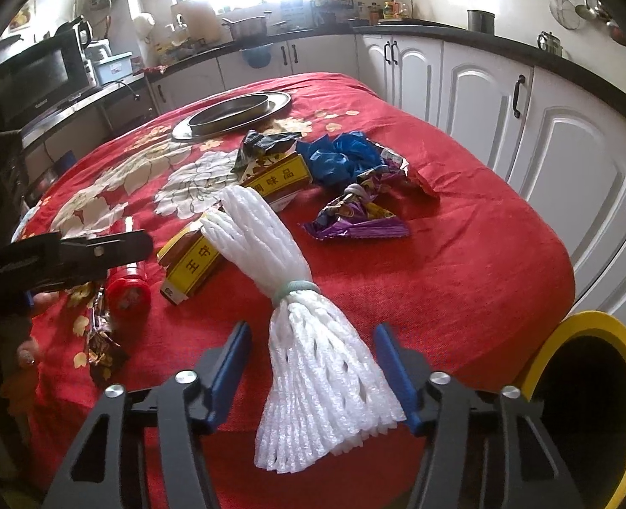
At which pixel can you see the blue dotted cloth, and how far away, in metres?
I can't answer that: there isn't a blue dotted cloth in the photo.

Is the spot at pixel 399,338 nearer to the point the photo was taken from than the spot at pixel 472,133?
Yes.

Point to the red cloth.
463,256

